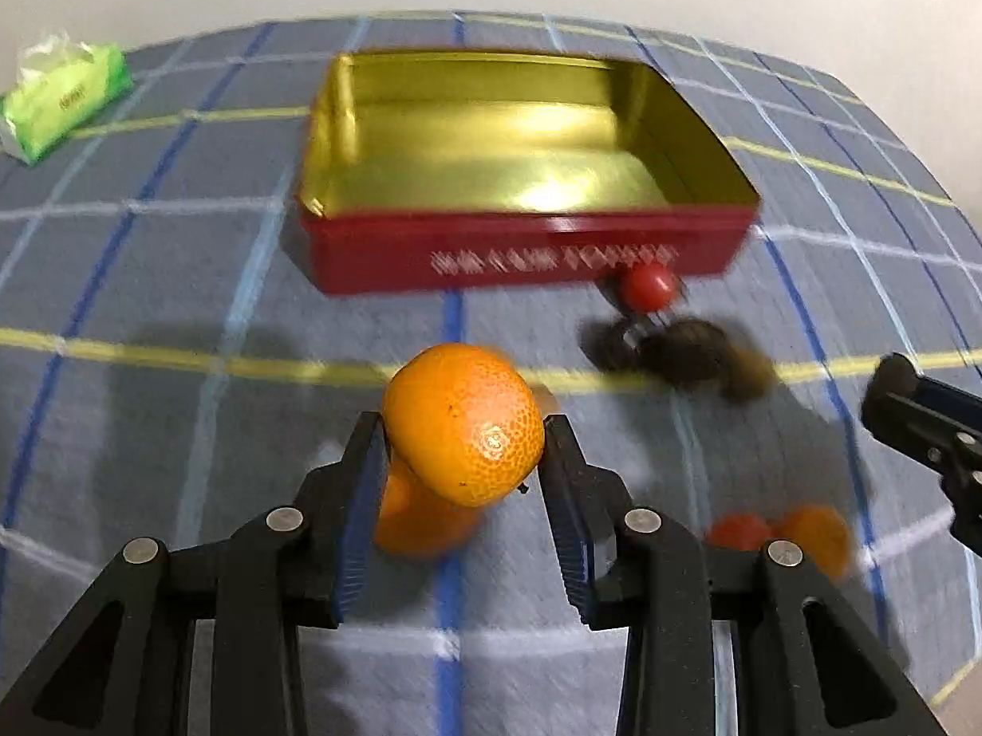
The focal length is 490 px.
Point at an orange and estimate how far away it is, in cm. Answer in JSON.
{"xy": [460, 415], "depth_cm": 10.5}
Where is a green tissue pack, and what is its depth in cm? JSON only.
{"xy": [66, 80], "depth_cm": 30.4}
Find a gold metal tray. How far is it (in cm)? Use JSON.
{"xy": [412, 131], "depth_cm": 32.6}
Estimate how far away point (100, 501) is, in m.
0.157
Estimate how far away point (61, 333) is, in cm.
20.6
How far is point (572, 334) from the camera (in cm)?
22.8
